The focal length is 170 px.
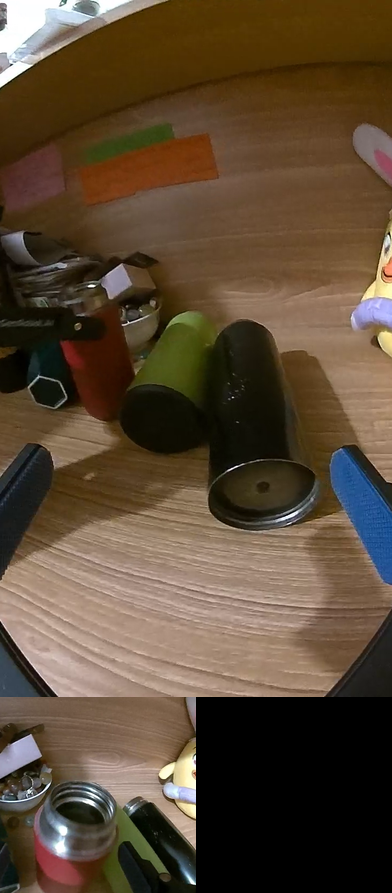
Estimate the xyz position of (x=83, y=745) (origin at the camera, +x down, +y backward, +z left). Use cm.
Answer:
(-9.2, -29.3, 2.3)

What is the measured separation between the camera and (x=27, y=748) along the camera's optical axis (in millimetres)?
190

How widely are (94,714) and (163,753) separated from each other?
0.201 m

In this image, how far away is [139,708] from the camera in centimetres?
28.0

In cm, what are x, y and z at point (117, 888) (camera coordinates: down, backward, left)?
(9.8, -15.6, -2.5)

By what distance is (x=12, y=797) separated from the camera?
192 mm

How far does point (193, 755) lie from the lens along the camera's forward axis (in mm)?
307

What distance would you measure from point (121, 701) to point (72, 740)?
11.7 centimetres

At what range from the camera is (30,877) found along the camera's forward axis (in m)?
0.170

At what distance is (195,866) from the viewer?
0.542 ft

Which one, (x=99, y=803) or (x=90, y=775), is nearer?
(x=99, y=803)

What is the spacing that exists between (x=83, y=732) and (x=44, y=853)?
232 mm

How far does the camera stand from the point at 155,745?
1.149 feet

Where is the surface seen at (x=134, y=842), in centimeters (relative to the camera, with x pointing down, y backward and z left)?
(5.2, -17.6, -4.2)

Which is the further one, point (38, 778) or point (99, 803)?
point (38, 778)

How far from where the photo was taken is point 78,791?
0.115 metres

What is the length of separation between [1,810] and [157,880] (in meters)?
0.235

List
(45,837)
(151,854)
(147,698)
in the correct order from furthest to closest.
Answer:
(147,698), (151,854), (45,837)

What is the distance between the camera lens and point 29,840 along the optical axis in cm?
21.0

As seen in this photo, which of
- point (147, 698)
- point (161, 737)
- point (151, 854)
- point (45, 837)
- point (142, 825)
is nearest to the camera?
point (45, 837)

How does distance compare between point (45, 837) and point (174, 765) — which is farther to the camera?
point (174, 765)

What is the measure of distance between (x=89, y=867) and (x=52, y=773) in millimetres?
234

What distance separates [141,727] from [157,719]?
44mm
